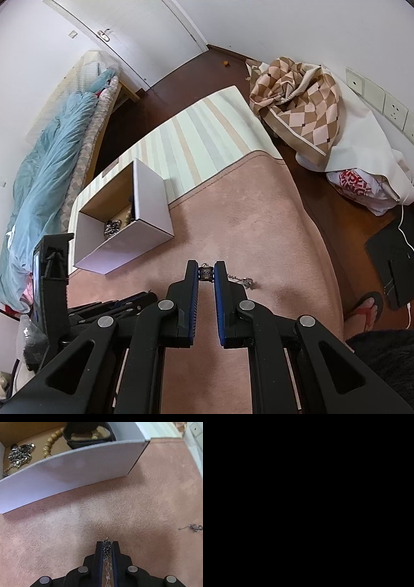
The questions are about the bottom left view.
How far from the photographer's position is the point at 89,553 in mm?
132

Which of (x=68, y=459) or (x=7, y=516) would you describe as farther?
(x=7, y=516)

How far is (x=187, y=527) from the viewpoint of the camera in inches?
5.84

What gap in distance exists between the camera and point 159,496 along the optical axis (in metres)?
0.154

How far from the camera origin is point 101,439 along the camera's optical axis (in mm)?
123

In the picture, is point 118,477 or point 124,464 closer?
point 124,464

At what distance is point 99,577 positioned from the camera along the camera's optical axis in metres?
0.072

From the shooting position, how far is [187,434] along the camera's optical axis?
1.637 feet

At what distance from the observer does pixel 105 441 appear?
0.407 ft

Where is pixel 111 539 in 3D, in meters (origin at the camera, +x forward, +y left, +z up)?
(0.137, -0.011, -0.040)

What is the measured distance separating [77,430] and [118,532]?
14.8cm

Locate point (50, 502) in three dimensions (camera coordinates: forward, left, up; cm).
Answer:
(14.1, 6.1, 0.3)

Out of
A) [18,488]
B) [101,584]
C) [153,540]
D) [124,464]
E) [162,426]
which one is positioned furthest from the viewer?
[162,426]

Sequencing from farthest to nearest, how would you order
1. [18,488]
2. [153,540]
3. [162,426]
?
[162,426], [153,540], [18,488]

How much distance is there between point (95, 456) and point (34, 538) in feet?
0.373

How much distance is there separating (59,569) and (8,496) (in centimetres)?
9.7

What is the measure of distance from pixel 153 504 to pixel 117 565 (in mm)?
98

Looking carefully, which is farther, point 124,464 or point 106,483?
point 106,483

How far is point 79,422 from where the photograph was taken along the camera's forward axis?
13.9cm

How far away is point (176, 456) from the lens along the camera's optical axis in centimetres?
17.5

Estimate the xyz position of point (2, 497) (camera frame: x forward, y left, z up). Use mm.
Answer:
(92, 96, 9)

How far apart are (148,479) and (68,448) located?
116 millimetres

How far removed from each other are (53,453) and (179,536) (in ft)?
0.680
